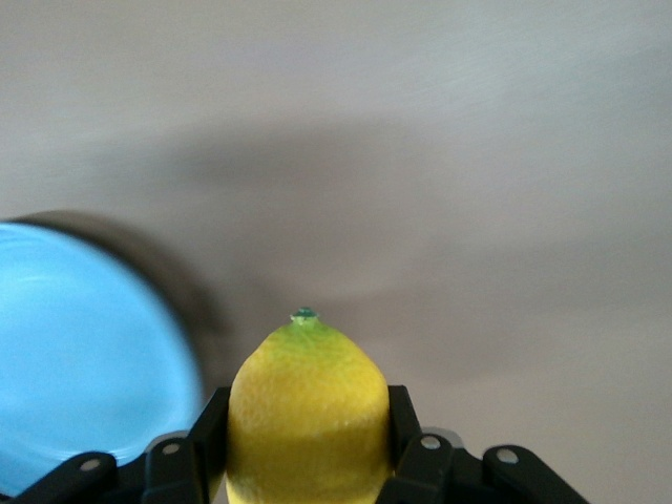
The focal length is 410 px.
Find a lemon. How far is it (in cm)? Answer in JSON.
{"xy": [309, 403], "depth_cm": 12.6}
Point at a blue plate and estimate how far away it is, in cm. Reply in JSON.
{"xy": [99, 368], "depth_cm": 25.0}
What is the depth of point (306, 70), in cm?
20.1
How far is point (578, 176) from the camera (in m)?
0.207
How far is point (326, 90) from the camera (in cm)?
20.4
